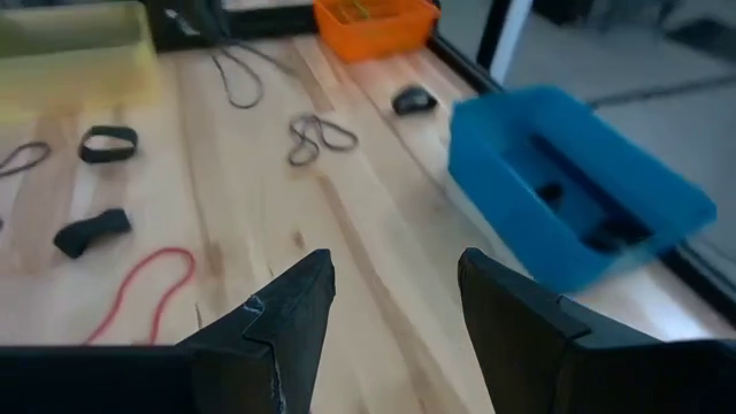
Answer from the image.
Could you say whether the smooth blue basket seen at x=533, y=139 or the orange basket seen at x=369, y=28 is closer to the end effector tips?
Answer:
the smooth blue basket
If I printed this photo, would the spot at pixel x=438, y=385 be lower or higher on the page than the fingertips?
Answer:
lower
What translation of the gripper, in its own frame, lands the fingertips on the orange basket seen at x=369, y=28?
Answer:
left by 0.007 m; up by 0.098 m; forward by 0.434 m
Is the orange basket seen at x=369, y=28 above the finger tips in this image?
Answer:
yes
